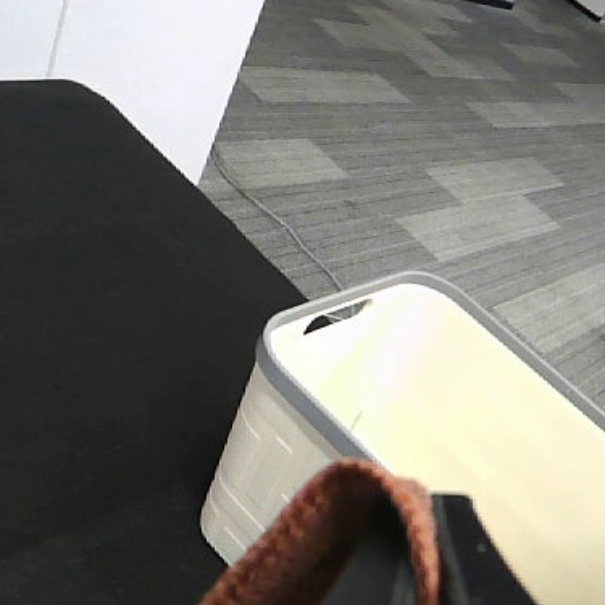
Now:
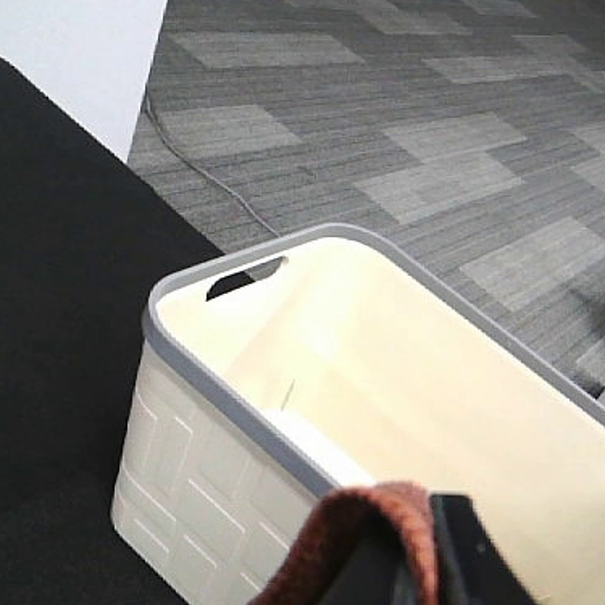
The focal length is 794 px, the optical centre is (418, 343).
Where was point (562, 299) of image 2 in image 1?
[592, 344]
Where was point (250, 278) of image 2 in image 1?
[338, 316]
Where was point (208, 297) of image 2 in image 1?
[305, 332]
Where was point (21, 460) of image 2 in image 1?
[123, 467]
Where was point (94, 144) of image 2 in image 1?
[184, 181]
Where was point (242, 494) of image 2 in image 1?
hidden
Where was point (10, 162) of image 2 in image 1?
[110, 193]
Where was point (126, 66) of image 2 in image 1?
[204, 105]
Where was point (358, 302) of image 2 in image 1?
[427, 343]
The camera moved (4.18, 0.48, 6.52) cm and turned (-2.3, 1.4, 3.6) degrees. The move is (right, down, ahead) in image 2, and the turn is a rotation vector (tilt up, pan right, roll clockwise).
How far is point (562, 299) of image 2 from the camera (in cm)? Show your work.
Same point in image 1: (592, 344)
Lens distortion: small
Without the rotation = (592, 344) rotated by (2.3, -1.4, -3.6) degrees = (571, 302)
Disparity in x = 571 − 562 = 9 px, too small to triangulate
Depth ≈ 276.9 cm
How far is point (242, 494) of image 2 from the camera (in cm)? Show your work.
Same point in image 1: hidden, so can't triangulate
Depth ≈ 49.9 cm
